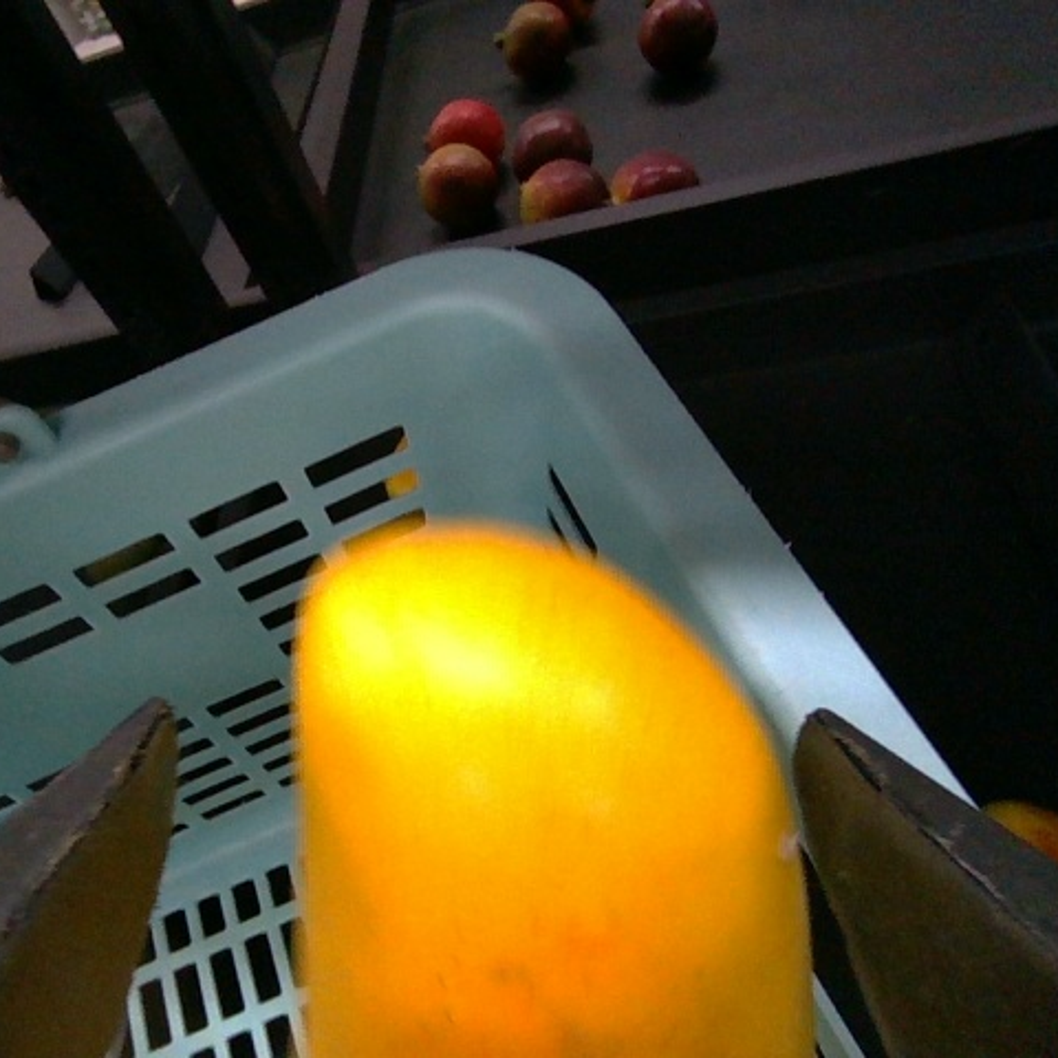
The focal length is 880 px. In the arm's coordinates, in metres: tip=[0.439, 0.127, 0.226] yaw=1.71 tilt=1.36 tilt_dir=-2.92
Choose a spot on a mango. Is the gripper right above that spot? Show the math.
Mango: at (545, 816)
Spot straight below the gripper: (481, 736)
Gap right in the picture ≈ 0.006 m
Gap up in the picture ≈ -0.013 m
Picture right, in the arm's axes = (cos(yaw), sin(yaw)) = (cos(1.71), sin(1.71)) = (-0.139, 0.990)
Picture up, in the arm's axes = (-sin(yaw), cos(yaw)) = (-0.990, -0.139)
Move = gap right × picture right + gap up × picture up = 0.006 × (-0.139, 0.990) + (-0.013) × (-0.990, -0.139) = (0.012, 0.008) m
Target = tip + move = (0.439, 0.127) + (0.012, 0.008) = (0.451, 0.135) m
Length of the move = √(0.012² + 0.008²) = 0.014 m
Lined up (within 0.02 m)? 0.014 < 0.02, so yes
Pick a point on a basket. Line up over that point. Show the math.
Basket: at (256, 417)
Spot straight below the gripper: (481, 736)
Gap right in the picture ≈ -0.049 m
Gap up in the picture ≈ 0.101 m
Picture right, in the arm's axes = (cos(yaw), sin(yaw)) = (cos(1.71), sin(1.71)) = (-0.139, 0.990)
Picture up, in the arm's axes = (-sin(yaw), cos(yaw)) = (-0.990, -0.139)
Move = gap right × picture right + gap up × picture up = -0.049 × (-0.139, 0.990) + 0.101 × (-0.990, -0.139) = (-0.093, -0.063) m
Target = tip + move = (0.439, 0.127) + (-0.093, -0.063) = (0.346, 0.064) m
Length of the move = √((-0.093)² + (-0.063)²) = 0.112 m
Lined up before moving (within 0.02 m)? 0.112 ≥ 0.02, so no
